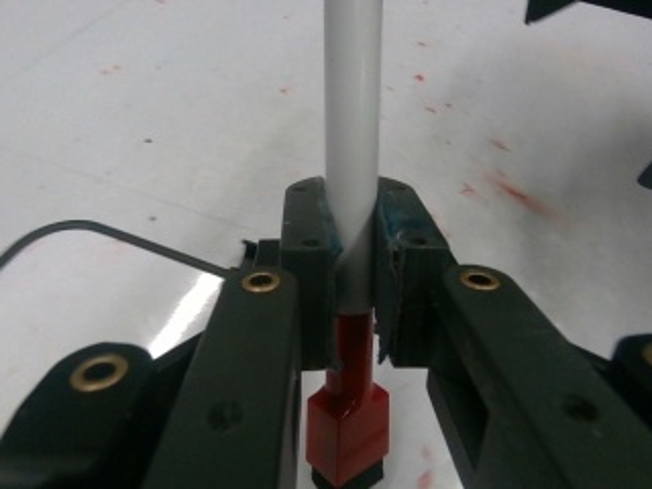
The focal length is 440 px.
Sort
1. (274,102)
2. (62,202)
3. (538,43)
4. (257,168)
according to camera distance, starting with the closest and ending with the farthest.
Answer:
1. (62,202)
2. (257,168)
3. (274,102)
4. (538,43)

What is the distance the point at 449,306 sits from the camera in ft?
0.204

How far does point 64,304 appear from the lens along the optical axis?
5.07 inches

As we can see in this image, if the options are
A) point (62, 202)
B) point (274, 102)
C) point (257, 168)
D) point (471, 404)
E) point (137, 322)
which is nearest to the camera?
point (471, 404)

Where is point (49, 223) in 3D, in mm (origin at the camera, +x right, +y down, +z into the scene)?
(-94, -7, 149)

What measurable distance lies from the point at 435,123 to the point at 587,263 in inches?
3.59

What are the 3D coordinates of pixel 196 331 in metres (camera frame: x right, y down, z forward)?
(-0.038, 0.025, 0.128)

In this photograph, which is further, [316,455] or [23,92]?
[23,92]

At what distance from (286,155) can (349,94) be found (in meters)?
0.116

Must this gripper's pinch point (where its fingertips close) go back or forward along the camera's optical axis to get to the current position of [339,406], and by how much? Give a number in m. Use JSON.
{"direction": "back", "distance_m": 0.021}

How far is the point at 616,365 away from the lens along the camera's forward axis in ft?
0.176

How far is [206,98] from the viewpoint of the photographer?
202mm

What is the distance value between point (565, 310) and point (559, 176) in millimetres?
73

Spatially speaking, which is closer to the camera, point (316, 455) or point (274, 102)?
point (316, 455)

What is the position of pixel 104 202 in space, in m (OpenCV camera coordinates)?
(-0.079, -0.015, 0.158)

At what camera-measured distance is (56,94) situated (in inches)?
7.53

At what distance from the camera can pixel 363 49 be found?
0.227ft

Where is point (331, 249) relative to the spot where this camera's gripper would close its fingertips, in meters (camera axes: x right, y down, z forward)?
(-0.003, 0.005, -0.042)

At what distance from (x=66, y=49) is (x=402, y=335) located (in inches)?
8.94

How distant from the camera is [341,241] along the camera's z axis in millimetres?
79

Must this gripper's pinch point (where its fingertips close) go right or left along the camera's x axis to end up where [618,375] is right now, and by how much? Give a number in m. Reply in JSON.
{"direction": "right", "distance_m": 0.031}

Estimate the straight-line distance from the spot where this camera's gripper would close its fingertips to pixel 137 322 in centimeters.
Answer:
6.8

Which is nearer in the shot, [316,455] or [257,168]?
[316,455]

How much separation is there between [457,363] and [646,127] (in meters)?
0.237

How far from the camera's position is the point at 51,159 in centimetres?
16.8

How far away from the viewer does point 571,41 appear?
0.282 metres

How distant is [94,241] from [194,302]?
0.136ft
